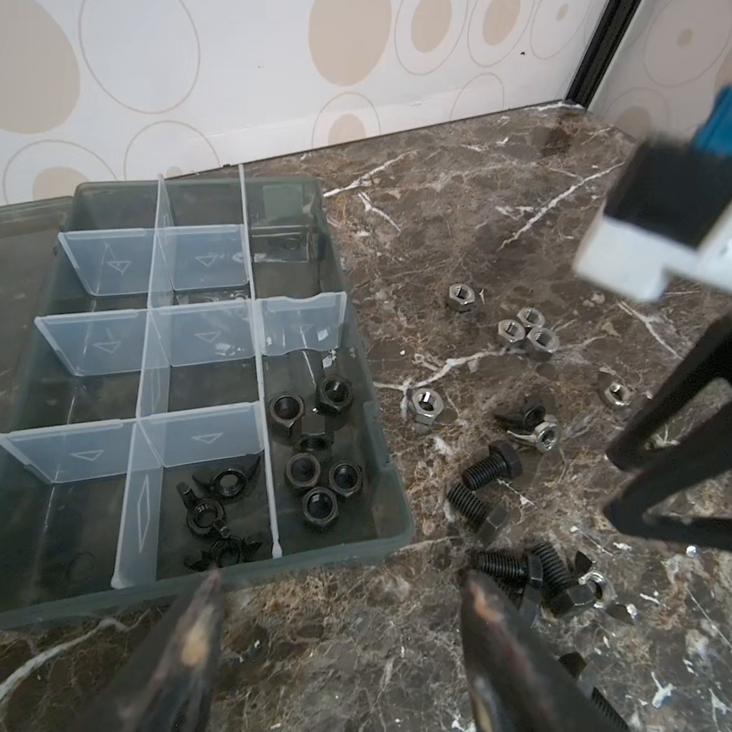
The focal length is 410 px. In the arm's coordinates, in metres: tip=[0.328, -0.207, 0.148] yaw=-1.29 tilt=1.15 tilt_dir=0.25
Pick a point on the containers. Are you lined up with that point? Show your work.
Containers: at (202, 426)
Going straight down, the gripper lands at: (320, 661)
Error right in the image ~ -0.068 m
Error up in the image ~ 0.096 m
Image right, in the arm's axes = (cos(yaw), sin(yaw)) = (cos(-1.29), sin(-1.29)) = (0.277, -0.961)
Image up, in the arm's axes = (-sin(yaw), cos(yaw)) = (0.961, 0.277)
Move = error right * image right + error up * image up = -0.068 * (0.277, -0.961) + 0.096 * (0.961, 0.277) = (0.073, 0.092) m
New position = tip + move = (0.328, -0.207) + (0.073, 0.092) = (0.401, -0.115) m
Distance to move = sqrt(0.073**2 + 0.092**2) = 0.117 m
Lined up (within 0.02 m)? 0.117 >= 0.02, so no
